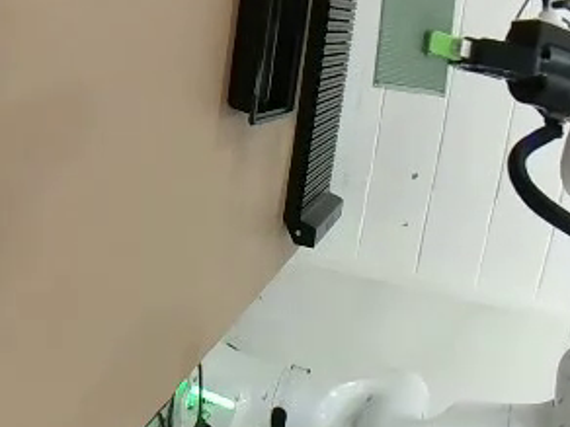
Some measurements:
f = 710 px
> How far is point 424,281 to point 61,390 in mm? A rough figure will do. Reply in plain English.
Measured point to point, point 424,281 and point 61,390 are 1773 mm apart.
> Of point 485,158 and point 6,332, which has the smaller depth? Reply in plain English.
Between point 485,158 and point 6,332, the one more in the foreground is point 6,332.
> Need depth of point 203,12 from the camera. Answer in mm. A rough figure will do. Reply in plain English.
Measured from the camera, point 203,12 is 542 mm away.
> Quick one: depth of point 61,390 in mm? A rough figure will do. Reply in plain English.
The image puts point 61,390 at a depth of 431 mm.
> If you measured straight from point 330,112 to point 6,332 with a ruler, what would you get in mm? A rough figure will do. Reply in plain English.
In the real scene, point 330,112 and point 6,332 are separated by 694 mm, point to point.
